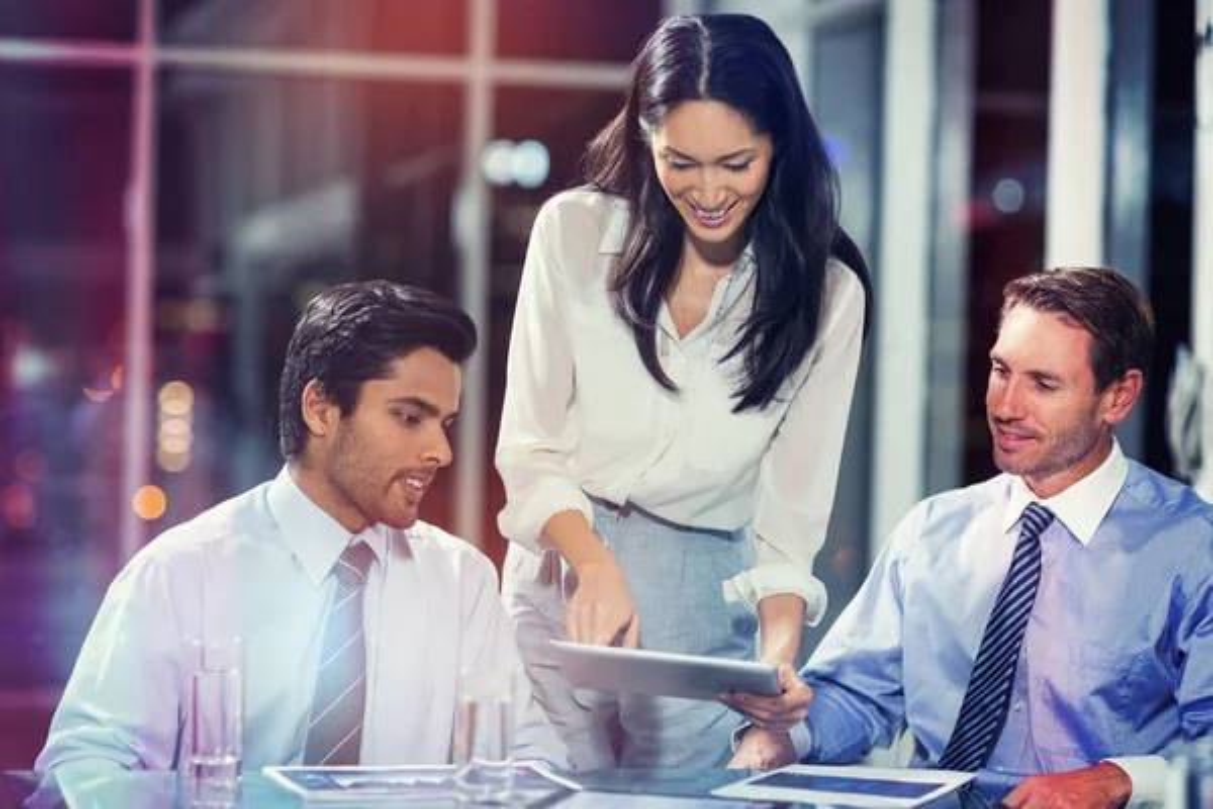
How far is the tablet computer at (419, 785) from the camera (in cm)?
271.5
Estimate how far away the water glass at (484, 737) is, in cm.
265.4
